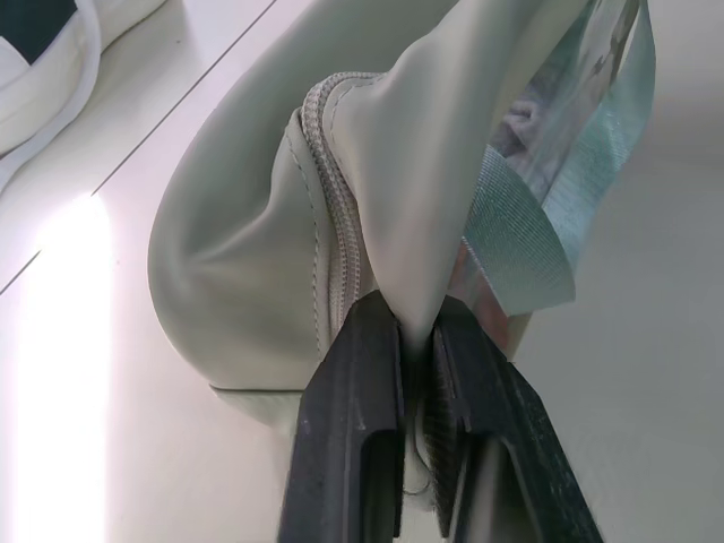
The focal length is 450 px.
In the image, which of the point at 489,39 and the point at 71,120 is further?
the point at 71,120

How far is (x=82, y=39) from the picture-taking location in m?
0.313

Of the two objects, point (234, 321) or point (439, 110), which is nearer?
point (439, 110)

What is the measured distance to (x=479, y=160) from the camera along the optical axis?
77mm

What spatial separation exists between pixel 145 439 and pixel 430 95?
0.197 metres

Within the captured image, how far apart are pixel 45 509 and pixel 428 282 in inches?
8.40

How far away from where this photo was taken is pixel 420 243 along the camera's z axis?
0.074 m

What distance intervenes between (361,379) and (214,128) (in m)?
0.074

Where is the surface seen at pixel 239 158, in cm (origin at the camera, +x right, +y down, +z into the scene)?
(-2.9, -2.7, 10.3)

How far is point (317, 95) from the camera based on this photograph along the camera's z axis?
0.094 meters

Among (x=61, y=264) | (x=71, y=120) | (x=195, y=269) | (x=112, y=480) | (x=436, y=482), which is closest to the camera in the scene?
(x=436, y=482)

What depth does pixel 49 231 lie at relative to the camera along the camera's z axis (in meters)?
0.269

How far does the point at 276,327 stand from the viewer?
0.110 m

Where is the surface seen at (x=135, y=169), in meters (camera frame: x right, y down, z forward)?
(-0.149, -0.069, 0.289)

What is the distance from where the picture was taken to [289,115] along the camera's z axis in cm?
10.6

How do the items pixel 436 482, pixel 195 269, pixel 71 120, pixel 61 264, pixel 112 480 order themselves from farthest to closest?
1. pixel 71 120
2. pixel 61 264
3. pixel 112 480
4. pixel 195 269
5. pixel 436 482

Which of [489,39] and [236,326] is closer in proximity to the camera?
[489,39]

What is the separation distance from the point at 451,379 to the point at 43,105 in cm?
35.4

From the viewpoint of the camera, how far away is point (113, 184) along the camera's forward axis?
11.17 inches

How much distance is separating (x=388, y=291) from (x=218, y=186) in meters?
0.050

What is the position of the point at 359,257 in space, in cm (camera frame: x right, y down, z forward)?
(-0.1, -0.4, 9.5)

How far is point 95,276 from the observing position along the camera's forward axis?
0.250 m
